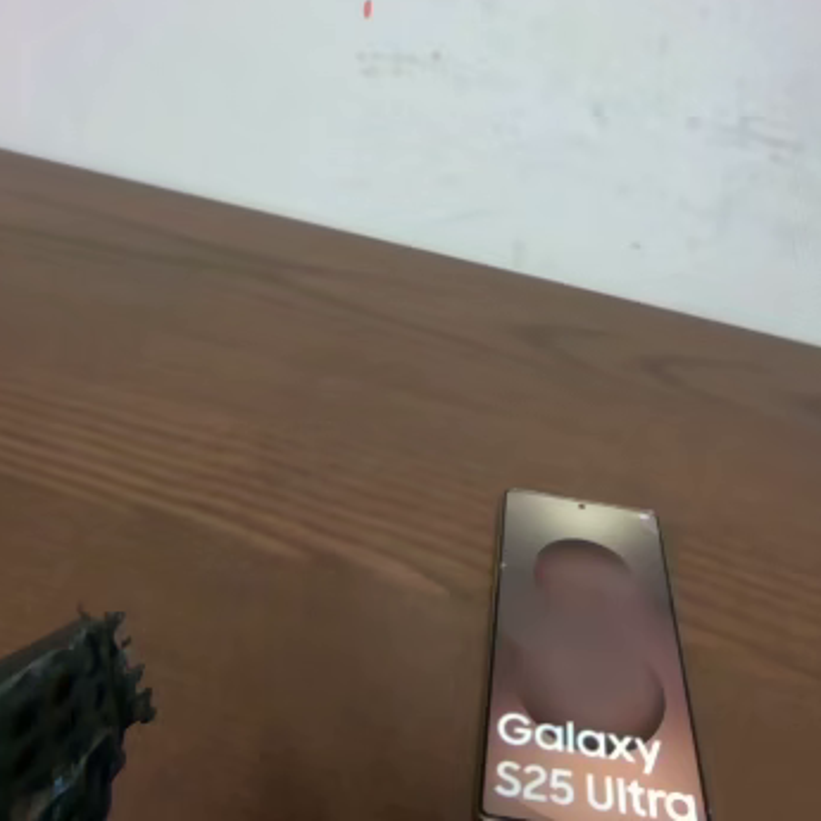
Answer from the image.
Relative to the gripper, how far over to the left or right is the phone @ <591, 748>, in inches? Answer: 1.3 in right or so.
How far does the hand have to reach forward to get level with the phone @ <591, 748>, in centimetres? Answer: 11.1 cm from the fingertips.
